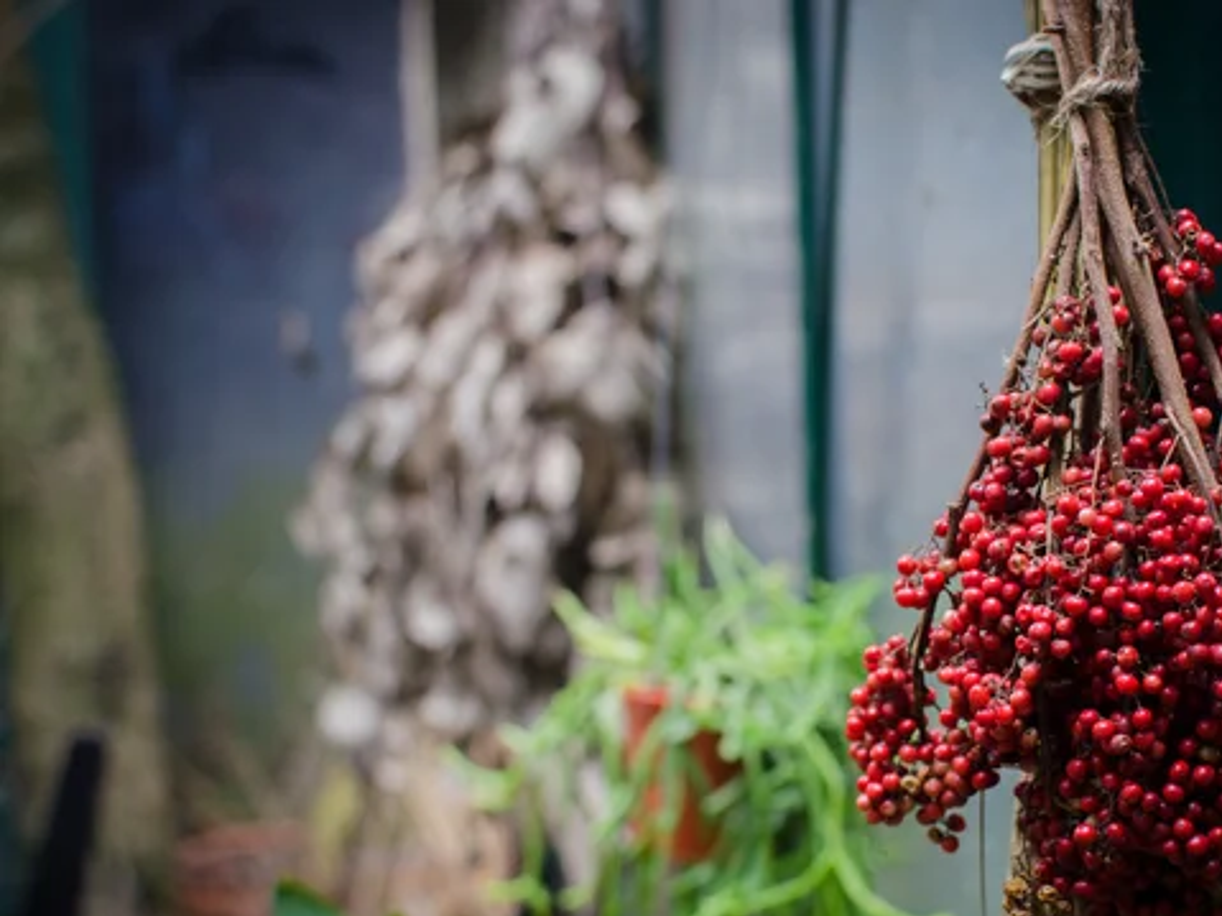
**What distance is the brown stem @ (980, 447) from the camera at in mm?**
684 millimetres

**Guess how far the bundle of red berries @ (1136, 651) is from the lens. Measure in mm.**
626 millimetres

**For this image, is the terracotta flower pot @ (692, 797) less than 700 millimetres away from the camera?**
no

